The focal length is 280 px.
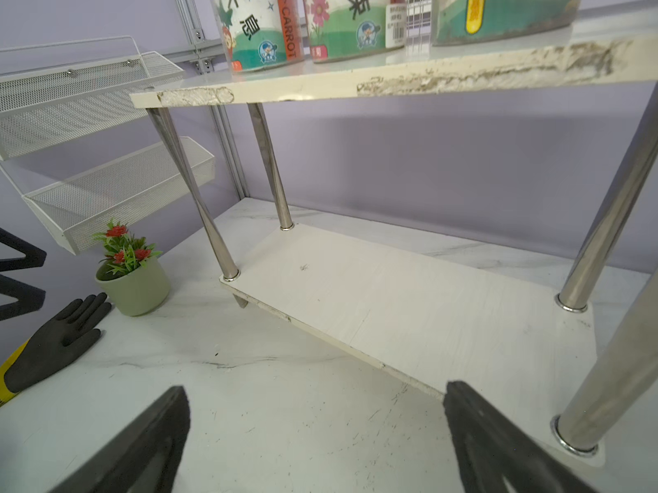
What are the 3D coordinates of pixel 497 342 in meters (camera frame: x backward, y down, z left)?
(-0.329, 0.102, -0.192)

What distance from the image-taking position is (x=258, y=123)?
454 millimetres

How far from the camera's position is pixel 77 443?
1.167ft

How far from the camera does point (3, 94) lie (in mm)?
422

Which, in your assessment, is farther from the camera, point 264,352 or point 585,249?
point 264,352

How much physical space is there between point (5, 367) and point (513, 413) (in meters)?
0.747

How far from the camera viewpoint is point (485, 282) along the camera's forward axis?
0.401m

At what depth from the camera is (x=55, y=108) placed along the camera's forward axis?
39.0 cm

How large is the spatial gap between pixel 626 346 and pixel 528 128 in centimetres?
38.8

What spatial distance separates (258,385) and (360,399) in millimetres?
143

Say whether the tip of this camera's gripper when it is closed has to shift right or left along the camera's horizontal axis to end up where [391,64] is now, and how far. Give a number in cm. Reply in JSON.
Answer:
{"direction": "right", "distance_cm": 3.9}

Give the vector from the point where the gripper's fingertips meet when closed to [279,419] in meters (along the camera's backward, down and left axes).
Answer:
(-0.258, 0.156, 0.059)

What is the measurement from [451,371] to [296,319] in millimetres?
199

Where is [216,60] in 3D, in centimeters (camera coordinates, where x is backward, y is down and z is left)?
(-70.5, -45.8, 29.7)

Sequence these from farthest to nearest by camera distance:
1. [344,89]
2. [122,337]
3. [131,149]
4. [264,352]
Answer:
[131,149] > [122,337] > [264,352] > [344,89]

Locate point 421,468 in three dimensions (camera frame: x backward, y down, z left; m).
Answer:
(-0.302, 0.218, -0.096)

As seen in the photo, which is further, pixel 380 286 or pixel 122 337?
pixel 122 337

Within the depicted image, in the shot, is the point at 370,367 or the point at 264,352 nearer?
the point at 370,367

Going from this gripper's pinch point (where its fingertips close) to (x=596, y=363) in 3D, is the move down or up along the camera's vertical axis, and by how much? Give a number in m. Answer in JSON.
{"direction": "down", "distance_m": 0.030}

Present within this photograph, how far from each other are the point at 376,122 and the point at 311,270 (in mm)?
328

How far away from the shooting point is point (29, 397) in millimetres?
418

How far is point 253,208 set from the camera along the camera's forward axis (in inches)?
32.30

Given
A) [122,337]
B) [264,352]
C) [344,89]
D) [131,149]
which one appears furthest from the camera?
[131,149]

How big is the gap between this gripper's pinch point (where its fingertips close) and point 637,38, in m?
0.170

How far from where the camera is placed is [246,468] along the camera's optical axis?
1.037 feet

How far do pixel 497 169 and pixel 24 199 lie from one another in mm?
849

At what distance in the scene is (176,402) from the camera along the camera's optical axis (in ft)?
0.287
